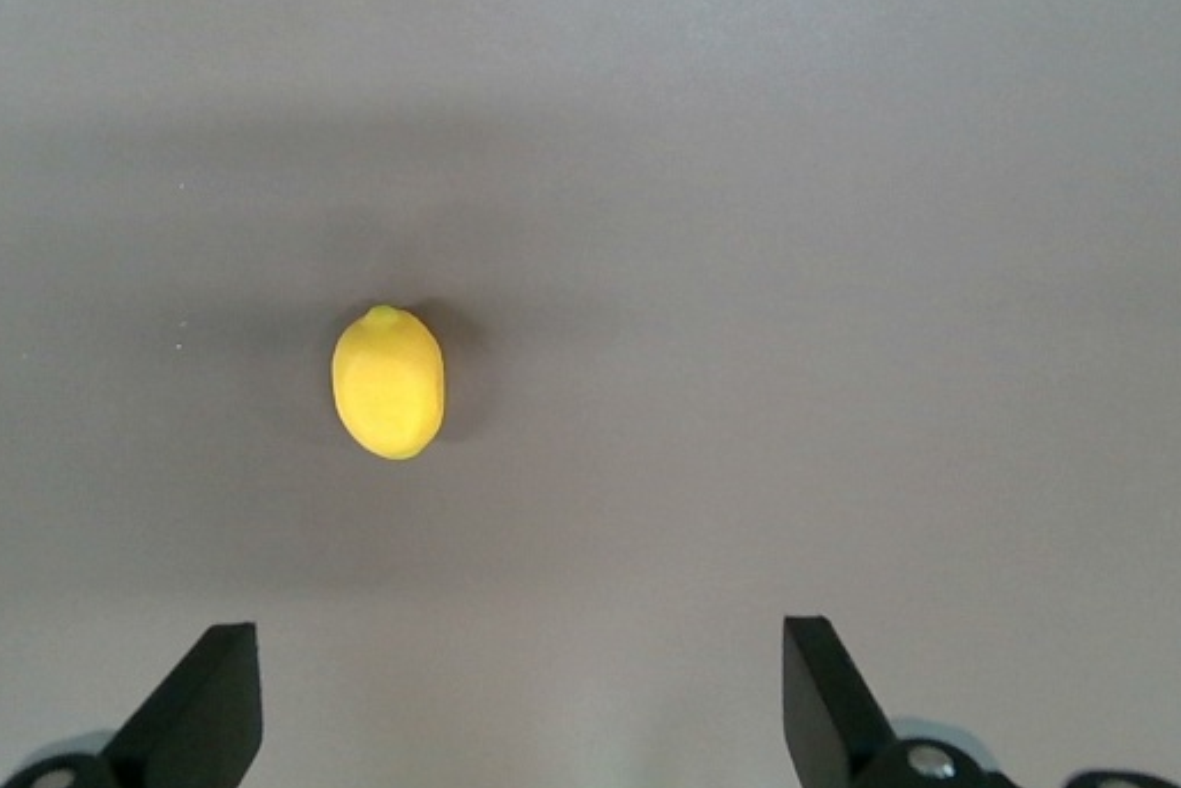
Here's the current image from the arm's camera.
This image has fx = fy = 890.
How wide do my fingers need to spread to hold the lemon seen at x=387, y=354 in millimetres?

approx. 61 mm

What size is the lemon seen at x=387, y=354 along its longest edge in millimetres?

approx. 86 mm

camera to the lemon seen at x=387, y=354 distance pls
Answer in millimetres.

approx. 483 mm

